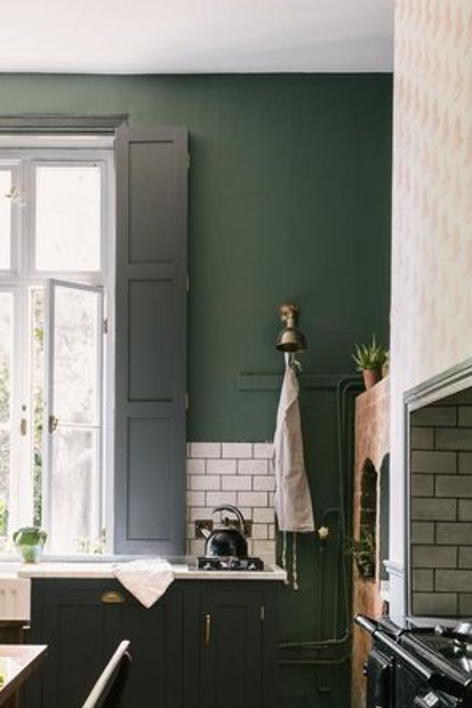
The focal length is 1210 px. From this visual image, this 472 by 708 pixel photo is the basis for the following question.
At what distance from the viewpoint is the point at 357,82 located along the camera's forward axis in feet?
24.5

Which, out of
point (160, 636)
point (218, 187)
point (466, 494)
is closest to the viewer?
point (466, 494)

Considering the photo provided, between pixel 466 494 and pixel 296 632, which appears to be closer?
pixel 466 494

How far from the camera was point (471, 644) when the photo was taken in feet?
12.2

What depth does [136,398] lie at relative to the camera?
7091mm

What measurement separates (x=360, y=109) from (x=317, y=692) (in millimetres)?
3474

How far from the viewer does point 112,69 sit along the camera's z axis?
7.40 m

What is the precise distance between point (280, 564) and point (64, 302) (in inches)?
78.8

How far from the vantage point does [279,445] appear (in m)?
7.01

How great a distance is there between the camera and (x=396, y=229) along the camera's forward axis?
5.39 m

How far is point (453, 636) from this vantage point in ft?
13.1

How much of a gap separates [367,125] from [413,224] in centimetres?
258

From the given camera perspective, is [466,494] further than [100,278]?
No

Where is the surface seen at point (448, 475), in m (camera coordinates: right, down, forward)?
(0.84, 0.48, 4.80)

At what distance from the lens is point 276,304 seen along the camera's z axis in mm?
7311

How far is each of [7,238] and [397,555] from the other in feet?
11.7

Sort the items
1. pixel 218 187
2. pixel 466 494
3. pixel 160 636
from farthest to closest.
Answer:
pixel 218 187 > pixel 160 636 > pixel 466 494

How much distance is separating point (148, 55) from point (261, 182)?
984 mm

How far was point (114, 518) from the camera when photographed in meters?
7.02

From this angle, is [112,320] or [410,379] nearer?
[410,379]

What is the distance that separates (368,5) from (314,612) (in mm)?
3360

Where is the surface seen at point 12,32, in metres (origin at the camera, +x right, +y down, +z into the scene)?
(-1.24, -1.77, 6.90)

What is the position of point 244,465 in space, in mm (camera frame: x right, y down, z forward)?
(48, 663, 7185)
